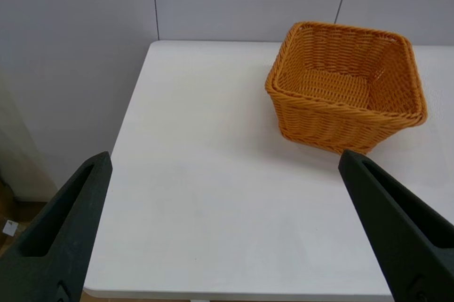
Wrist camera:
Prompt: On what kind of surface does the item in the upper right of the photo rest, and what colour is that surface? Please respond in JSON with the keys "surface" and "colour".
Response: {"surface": "flat tabletop", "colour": "white"}

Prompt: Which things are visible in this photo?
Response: The photo shows an orange-brown basket, a white tabletop, grey panels behind it, and two dark gripper fingers.

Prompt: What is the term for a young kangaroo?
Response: A joey

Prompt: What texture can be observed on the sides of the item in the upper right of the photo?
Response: The sides have a woven, wicker-like texture.

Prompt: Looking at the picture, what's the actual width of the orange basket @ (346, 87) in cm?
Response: About 19.6 cm

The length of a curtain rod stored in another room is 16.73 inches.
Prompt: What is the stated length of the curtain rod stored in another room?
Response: The curtain rod is stated to be 16.73 inches long.

